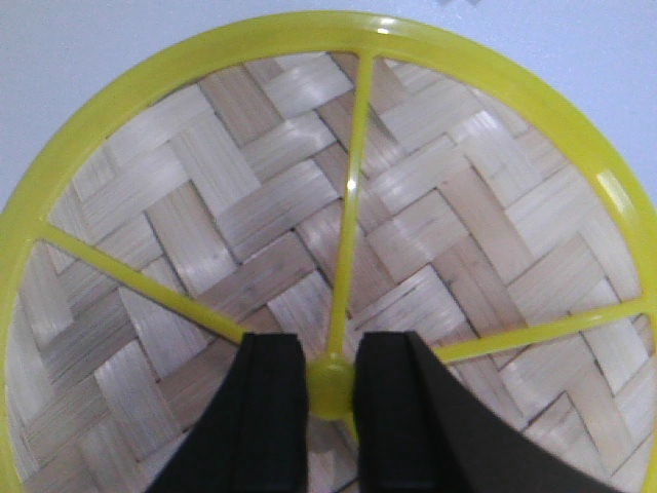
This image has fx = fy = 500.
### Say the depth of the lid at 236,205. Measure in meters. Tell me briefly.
0.150 meters, roughly.

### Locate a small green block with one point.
I can't spot any small green block.

